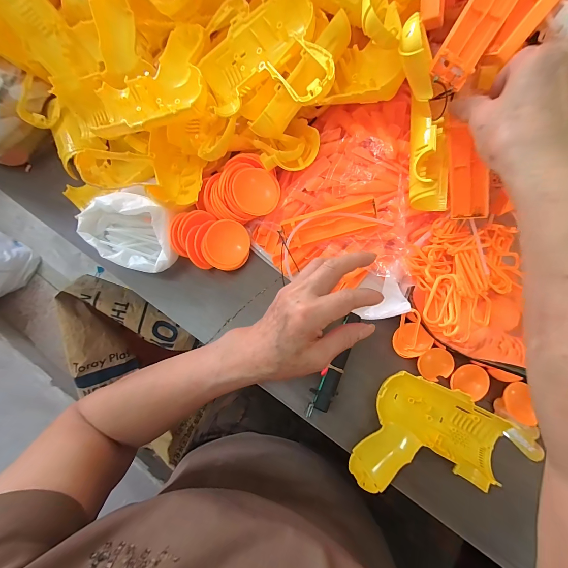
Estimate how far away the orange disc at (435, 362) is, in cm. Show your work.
Opposite edges: (416, 364), (454, 364)
Real span ≈ 4.3 cm
Span in the image = 454 - 416 = 38 px
Focal length ≈ 280 px
Depth = focal length · real span / span in the image = 280 · 4.3 / 38 = 31.7 cm
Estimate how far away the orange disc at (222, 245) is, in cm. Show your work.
Opposite edges: (225, 219), (225, 270)
Real span ≈ 6.4 cm
Span in the image = 270 - 219 = 51 px
Depth = focal length · real span / span in the image = 280 · 6.4 / 51 = 35.1 cm
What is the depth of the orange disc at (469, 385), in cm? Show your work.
Opposite edges: (453, 372), (488, 391)
Real span ≈ 4.4 cm
Span in the image = √((488 - 453)² + (391 - 372)²) = 40 px
Depth = focal length · real span / span in the image = 280 · 4.4 / 40 = 30.8 cm
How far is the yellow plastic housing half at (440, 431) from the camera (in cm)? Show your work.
Opposite edges: (351, 449), (493, 448)
Real span ≈ 14.5 cm
Span in the image = √((493 - 351)² + (449 - 448)²) = 142 px
Depth = focal length · real span / span in the image = 280 · 14.5 / 142 = 28.6 cm
